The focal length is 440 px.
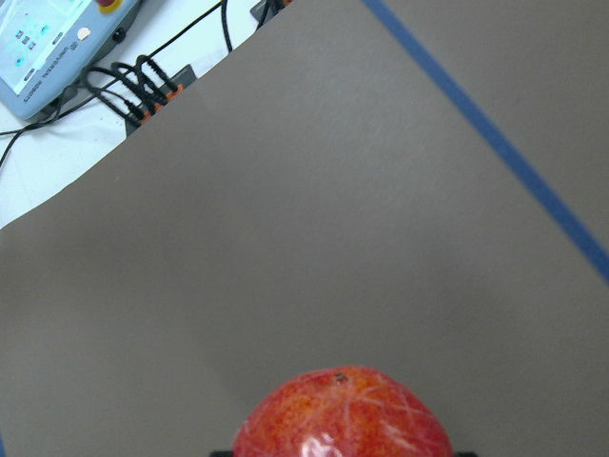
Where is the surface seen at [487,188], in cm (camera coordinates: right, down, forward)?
(10.5, -2.2, 25.3)

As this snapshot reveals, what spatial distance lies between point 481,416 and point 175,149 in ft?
0.88

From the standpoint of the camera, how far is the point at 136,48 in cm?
47.2

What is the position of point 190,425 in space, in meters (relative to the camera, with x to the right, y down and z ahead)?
(-0.072, 0.125, 0.276)

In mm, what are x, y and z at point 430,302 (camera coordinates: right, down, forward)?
(71, 43, 249)

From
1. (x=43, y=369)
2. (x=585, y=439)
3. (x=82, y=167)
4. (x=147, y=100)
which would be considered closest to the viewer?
(x=585, y=439)

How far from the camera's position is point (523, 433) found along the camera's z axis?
0.22 m

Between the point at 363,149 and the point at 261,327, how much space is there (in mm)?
131

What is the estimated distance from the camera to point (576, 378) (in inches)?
8.63

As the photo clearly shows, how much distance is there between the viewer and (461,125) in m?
0.27

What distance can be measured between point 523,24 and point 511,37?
0.01 metres

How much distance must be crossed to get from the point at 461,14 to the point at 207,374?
28.2 cm

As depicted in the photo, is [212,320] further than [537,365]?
Yes

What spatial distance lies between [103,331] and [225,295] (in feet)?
0.32

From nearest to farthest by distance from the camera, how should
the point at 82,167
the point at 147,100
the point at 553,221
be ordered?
the point at 553,221
the point at 147,100
the point at 82,167

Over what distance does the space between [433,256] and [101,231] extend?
0.24 meters

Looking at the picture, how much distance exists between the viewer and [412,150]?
27.2 centimetres

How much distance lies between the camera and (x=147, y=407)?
0.943ft

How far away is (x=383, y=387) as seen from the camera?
174 millimetres

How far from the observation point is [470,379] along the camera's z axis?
233mm

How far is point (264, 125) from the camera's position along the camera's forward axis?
311 millimetres

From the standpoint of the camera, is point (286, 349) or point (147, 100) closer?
point (286, 349)

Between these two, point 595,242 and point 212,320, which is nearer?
point 595,242
